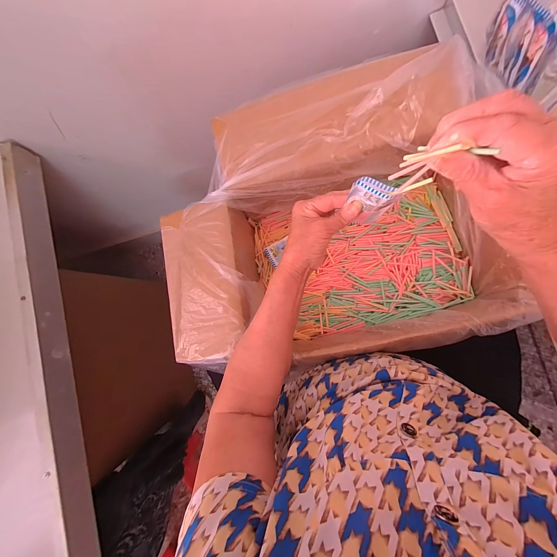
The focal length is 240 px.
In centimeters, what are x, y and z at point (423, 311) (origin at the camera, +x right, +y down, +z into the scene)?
(25.7, 5.9, 42.2)

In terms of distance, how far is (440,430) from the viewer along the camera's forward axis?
25.6 centimetres

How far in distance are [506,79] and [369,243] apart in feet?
0.961

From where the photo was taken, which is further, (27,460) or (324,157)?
(27,460)

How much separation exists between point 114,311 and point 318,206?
0.648 meters

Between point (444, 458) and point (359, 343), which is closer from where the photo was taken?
point (444, 458)

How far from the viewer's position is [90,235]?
2.035ft

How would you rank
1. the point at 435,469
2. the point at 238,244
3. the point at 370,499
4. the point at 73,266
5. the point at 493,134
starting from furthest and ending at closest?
1. the point at 73,266
2. the point at 238,244
3. the point at 435,469
4. the point at 370,499
5. the point at 493,134

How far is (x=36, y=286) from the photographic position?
0.413 m

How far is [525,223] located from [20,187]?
0.707 meters

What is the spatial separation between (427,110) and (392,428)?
15.30 inches

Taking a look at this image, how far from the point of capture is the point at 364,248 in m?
0.457

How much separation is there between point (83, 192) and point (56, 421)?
52.8cm

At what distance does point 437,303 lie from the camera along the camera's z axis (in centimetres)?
41.9

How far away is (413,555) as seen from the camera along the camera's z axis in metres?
0.156

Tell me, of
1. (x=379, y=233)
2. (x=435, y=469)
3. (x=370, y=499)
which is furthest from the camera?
(x=379, y=233)

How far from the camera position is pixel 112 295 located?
661 mm

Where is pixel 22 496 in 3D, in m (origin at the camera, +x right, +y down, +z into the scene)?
(-0.521, 0.443, 0.484)

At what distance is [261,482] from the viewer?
0.718 ft

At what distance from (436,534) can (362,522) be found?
49 mm

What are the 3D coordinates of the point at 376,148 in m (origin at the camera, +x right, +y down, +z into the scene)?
(0.142, -0.188, 0.346)

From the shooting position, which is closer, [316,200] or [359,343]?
[316,200]

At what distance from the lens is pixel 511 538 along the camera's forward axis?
157mm
